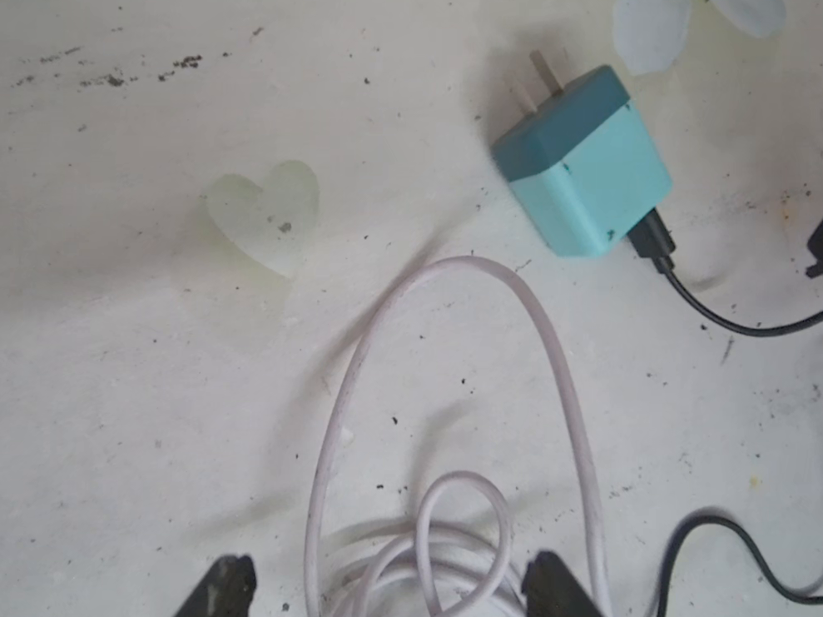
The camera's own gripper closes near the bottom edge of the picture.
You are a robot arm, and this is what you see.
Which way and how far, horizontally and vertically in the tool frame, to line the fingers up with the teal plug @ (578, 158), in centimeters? 6.0 right / 3.9 up
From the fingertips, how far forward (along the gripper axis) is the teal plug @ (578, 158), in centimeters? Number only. 10.6
